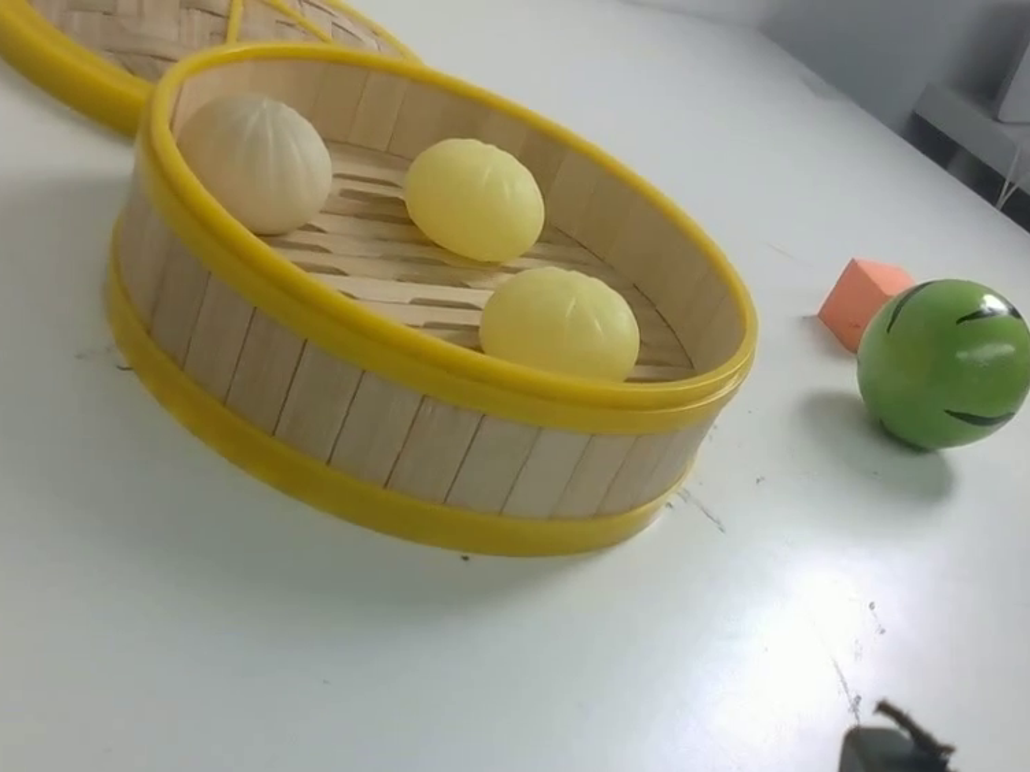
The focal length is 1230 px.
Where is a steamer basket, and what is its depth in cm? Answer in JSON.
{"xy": [300, 333], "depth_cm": 34.9}
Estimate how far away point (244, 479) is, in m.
0.374
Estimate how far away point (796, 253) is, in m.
0.744
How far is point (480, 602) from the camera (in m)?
0.375
